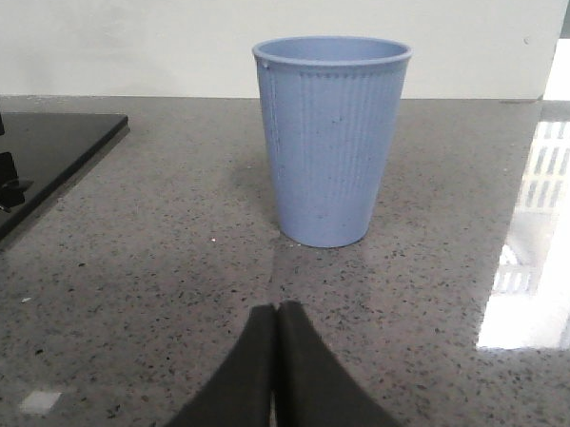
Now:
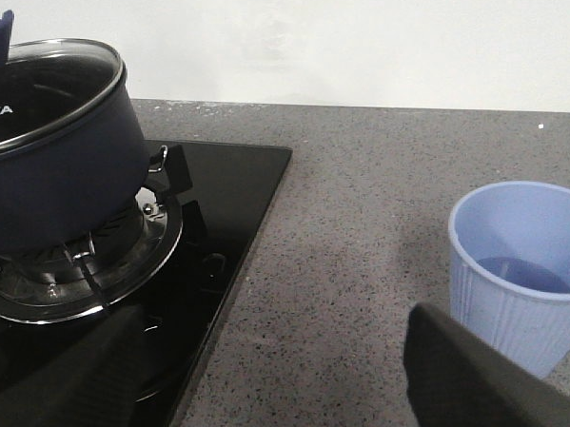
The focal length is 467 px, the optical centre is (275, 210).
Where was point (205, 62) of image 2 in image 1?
[38, 49]
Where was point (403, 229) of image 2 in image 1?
[237, 161]
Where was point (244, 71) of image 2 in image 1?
[81, 60]
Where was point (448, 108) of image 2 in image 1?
hidden
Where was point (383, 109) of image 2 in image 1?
[223, 98]
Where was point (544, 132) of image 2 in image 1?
hidden
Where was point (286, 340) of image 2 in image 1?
[98, 237]
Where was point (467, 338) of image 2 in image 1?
on the gripper
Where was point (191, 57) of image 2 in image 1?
[23, 44]
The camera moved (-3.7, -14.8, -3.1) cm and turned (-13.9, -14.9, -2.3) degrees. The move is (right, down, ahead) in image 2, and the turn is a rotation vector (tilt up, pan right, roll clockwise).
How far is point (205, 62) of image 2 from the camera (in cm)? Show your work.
Same point in image 1: (38, 49)
Lens distortion: small
Corrected for the turn = (38, 49) rotated by (13.9, 14.9, 2.3) degrees = (166, -77)
Disparity in y = -77 - 62 = -139 px
Pixels from centre = -77 - 210 = -287 px
Depth = (focal length × move down - pixels from centre × move ahead) / disparity = (467 × (-14.8) - (-287) × (-3.1)) / (-139) = (-6911.6 - 889.7) / (-139) = -7801.3 / (-139) = 56.1 cm
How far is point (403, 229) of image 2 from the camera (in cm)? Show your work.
Same point in image 1: (237, 161)
Lens distortion: small
Corrected for the turn = (237, 161) rotated by (13.9, 14.9, 2.3) degrees = (366, 40)
Disparity in y = 40 - 229 = -189 px
Pixels from centre = 40 - 210 = -170 px
Depth = (focal length × move down - pixels from centre × move ahead) / disparity = (467 × (-14.8) - (-170) × (-3.1)) / (-189) = (-6911.6 - 527) / (-189) = -7438.6 / (-189) = 39.4 cm
